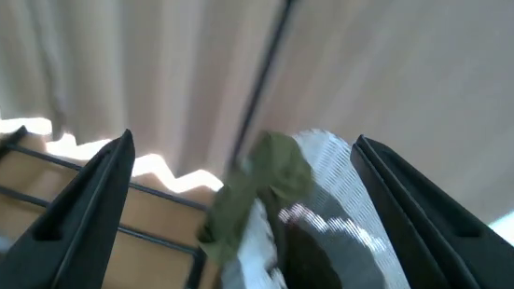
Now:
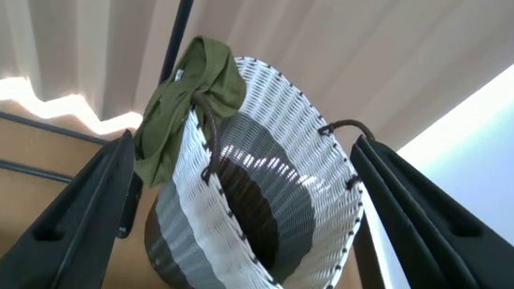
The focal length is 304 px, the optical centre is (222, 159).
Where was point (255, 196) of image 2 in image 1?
[323, 266]
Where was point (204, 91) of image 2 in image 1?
[270, 184]
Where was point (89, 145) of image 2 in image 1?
[167, 203]
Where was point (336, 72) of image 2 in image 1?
[416, 135]
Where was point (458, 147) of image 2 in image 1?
out of view
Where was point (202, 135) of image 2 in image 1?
[268, 230]
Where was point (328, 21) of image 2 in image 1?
[406, 88]
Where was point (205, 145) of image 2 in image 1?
[270, 241]
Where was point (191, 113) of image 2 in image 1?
[258, 205]
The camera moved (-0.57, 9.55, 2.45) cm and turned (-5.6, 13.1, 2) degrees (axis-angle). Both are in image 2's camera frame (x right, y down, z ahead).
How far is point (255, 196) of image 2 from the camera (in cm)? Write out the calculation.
Same point in image 1: (323, 266)
Lens distortion: small
Corrected for the turn = (323, 266) rotated by (5.6, -13.1, -2) degrees = (251, 227)
Shift in y = 227 - 196 = 31 px
Pixels from centre = 227 - 159 = 68 px
Depth = (focal length · move down - pixels from centre · move ahead) / shift = (304 · 9.55 - 68 · 2.45) / 31 = (2903.2 - 166.6) / 31 = 2736.6 / 31 = 88.3 cm
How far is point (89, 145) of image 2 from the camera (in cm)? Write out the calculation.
Same point in image 1: (167, 203)
Lens distortion: small
Corrected for the turn = (167, 203) rotated by (5.6, -13.1, -2) degrees = (93, 178)
Shift in y = 178 - 145 = 33 px
Pixels from centre = 178 - 159 = 19 px
Depth = (focal length · move down - pixels from centre · move ahead) / shift = (304 · 9.55 - 19 · 2.45) / 33 = (2903.2 - 46.55) / 33 = 2856.65 / 33 = 86.6 cm
